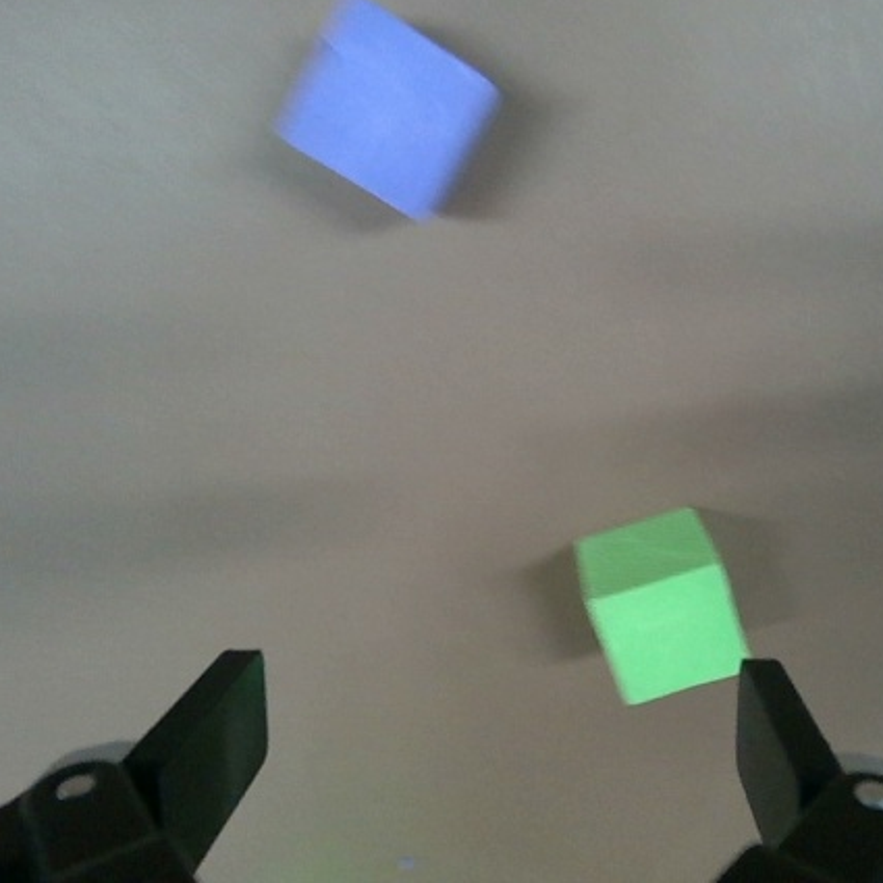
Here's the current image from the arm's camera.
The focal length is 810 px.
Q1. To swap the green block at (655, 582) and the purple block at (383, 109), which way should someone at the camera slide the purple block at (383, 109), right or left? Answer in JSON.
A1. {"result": "right"}

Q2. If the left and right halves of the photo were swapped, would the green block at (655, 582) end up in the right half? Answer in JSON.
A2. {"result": "no"}

